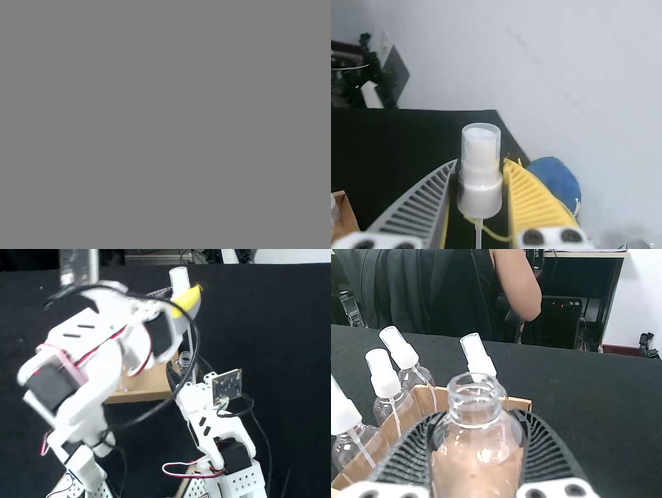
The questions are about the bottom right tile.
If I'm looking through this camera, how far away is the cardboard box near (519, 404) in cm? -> 26.8 centimetres
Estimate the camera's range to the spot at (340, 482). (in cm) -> 19.7 centimetres
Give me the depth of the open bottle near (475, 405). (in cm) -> 10.0 centimetres
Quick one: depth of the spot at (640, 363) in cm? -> 38.0 centimetres
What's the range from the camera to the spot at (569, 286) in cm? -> 153.2 centimetres
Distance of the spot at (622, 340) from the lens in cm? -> 167.4 centimetres
